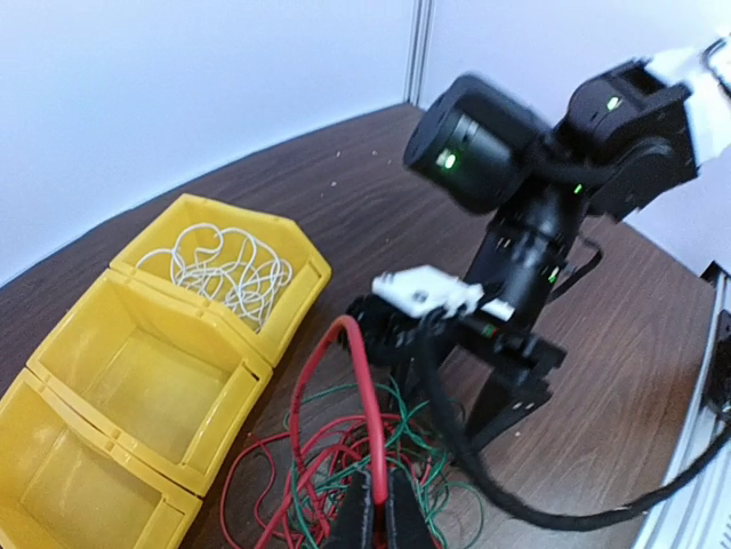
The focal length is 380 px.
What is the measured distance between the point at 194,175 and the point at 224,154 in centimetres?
6.4

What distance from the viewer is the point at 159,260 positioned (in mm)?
350

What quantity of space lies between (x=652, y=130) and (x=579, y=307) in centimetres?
29.3

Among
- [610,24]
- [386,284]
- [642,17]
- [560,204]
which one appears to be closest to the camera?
[386,284]

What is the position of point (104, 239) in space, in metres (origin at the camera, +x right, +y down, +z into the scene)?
(-0.368, -0.062, 0.432)

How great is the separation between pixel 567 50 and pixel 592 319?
17.95 inches

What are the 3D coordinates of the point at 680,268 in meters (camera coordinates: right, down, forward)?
(0.483, -0.028, 0.478)

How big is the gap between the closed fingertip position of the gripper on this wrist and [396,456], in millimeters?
210

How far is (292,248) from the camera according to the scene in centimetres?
36.3

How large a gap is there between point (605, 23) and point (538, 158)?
1.650 ft

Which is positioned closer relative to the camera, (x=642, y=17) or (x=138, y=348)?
(x=138, y=348)

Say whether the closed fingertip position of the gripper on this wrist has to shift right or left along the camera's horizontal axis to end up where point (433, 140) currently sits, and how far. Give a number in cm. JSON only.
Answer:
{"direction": "right", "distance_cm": 2.9}

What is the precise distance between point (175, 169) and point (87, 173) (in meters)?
0.142

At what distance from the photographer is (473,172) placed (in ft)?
0.650

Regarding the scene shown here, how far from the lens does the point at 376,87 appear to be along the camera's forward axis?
0.719m

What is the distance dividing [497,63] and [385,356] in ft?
2.222

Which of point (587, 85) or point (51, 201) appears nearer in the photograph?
point (587, 85)

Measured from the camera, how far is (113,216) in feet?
1.524

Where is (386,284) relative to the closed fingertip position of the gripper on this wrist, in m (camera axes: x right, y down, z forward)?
(0.004, -0.054, 0.091)

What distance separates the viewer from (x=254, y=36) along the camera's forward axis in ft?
1.575

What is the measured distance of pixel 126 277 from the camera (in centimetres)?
29.1

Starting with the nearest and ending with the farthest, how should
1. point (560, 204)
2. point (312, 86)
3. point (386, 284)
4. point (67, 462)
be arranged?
point (386, 284)
point (560, 204)
point (67, 462)
point (312, 86)

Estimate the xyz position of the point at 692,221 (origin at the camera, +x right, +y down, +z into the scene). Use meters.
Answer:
(0.532, -0.108, 0.487)

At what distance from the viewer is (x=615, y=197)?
180 mm

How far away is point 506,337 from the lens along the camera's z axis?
20.2 cm

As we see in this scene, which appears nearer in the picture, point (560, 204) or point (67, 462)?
point (560, 204)

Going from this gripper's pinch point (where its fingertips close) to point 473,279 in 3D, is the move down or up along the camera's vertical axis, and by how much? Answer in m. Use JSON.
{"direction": "up", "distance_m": 0.057}
